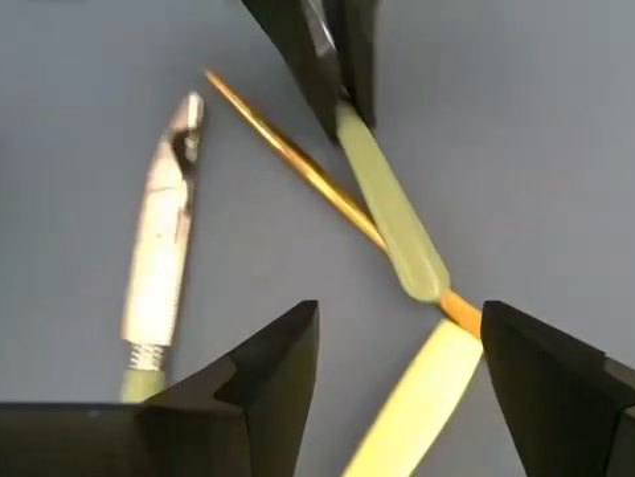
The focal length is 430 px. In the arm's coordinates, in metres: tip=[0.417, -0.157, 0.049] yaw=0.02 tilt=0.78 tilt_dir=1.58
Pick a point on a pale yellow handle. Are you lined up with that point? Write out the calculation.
Pale yellow handle: at (430, 388)
Where the gripper would land if lowered straight down: (386, 358)
Error right in the image ≈ 0.015 m
Error up in the image ≈ -0.012 m
Image right, in the arm's axes = (cos(yaw), sin(yaw)) = (cos(0.02), sin(0.02)) = (1.000, 0.020)
Image up, in the arm's axes = (-sin(yaw), cos(yaw)) = (-0.020, 1.000)
Move = error right * image right + error up * image up = 0.015 * (1.000, 0.020) + (-0.012) * (-0.020, 1.000) = (0.015, -0.012) m
Target = tip + move = (0.417, -0.157) + (0.015, -0.012) = (0.432, -0.169) m
Distance to move = sqrt(0.015^2 + (-0.012)^2) = 0.019 m
Lined up (within 0.02 m)? 0.019 < 0.02, so yes
